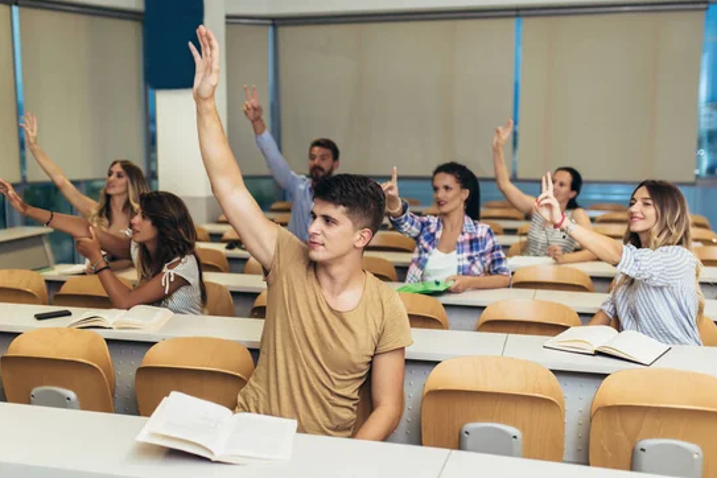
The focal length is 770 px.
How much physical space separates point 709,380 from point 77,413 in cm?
197

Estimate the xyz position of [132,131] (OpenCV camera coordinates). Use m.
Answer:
(-2.65, -1.26, 9.06)

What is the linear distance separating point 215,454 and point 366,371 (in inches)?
31.7

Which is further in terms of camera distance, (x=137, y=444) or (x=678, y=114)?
(x=678, y=114)

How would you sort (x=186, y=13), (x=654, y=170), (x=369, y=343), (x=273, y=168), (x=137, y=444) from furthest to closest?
1. (x=654, y=170)
2. (x=186, y=13)
3. (x=273, y=168)
4. (x=369, y=343)
5. (x=137, y=444)

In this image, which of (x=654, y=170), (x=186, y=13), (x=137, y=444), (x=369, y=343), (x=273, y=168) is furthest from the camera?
(x=654, y=170)

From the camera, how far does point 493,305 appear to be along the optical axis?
3703mm

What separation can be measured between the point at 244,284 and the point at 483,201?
559cm

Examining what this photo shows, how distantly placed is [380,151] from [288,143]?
4.10ft

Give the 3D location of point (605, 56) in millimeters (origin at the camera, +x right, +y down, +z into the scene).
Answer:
(2944, -2180, 9094)

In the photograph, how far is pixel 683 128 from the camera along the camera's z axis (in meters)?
8.97

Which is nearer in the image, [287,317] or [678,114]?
[287,317]

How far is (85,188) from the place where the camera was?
28.5ft

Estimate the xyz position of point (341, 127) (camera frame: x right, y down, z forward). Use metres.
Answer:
(-0.22, -1.45, 9.98)

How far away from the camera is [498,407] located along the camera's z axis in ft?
8.28

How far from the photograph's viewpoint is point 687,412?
2.38 m

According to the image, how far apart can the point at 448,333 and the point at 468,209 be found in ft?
5.74

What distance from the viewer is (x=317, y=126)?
10054 millimetres

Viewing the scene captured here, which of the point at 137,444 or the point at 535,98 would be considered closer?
the point at 137,444

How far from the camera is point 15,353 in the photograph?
9.87 ft

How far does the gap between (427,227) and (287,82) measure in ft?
20.0

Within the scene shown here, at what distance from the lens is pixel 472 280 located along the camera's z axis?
4.36 meters

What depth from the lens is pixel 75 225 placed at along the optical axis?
5.04m
